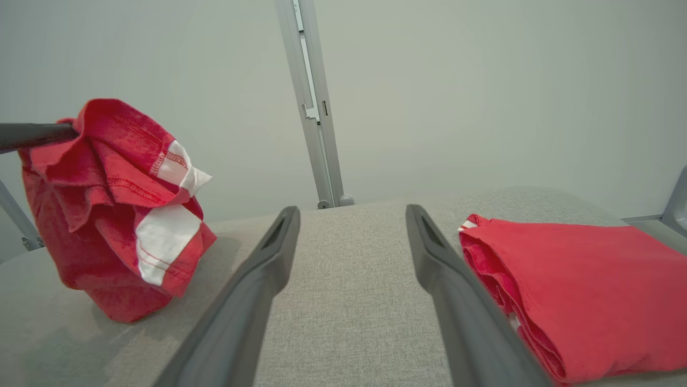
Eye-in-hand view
So which is further, the point at 461,56 or the garment located at 108,215? the point at 461,56
So which is further, the point at 477,231 or the point at 487,140? the point at 487,140
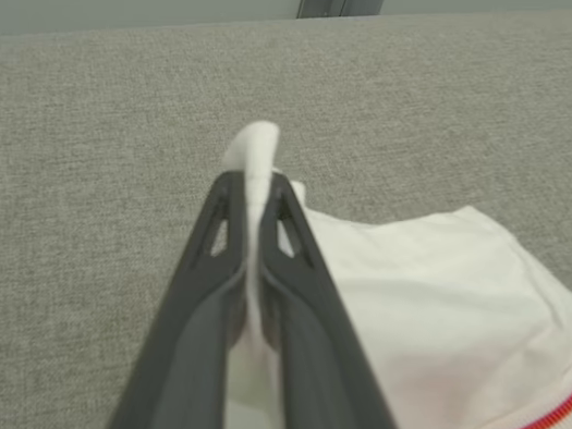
So which is further, the point at 55,281 or the point at 382,92? the point at 382,92
So which is further, the point at 331,207 or the point at 71,264? the point at 331,207
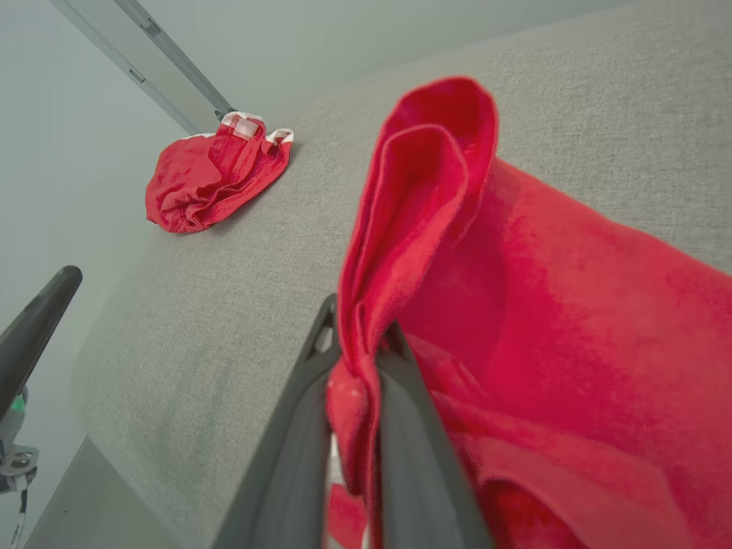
So which is further, the point at 88,196 or the point at 149,304? the point at 88,196
So which is further, the point at 181,521 or the point at 487,62? the point at 487,62
